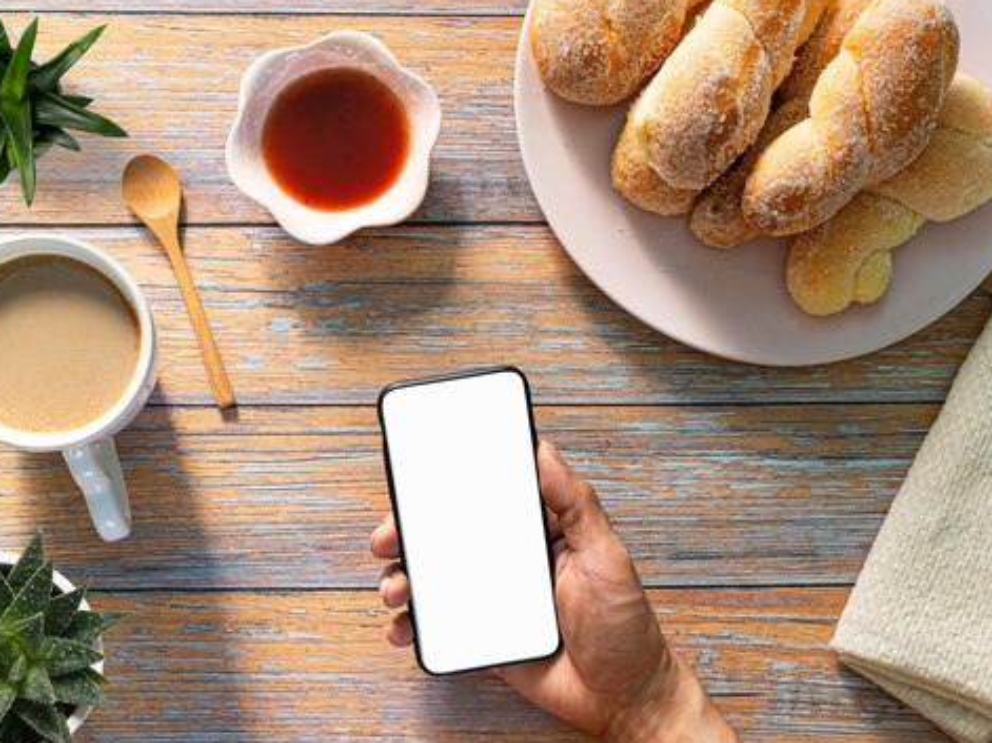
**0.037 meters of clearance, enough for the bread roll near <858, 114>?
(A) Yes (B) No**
B

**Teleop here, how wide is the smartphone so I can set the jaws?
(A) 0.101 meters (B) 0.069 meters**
B

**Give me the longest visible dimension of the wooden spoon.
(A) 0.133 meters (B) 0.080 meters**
A

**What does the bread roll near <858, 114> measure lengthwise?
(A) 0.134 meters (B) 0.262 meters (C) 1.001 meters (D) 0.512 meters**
A

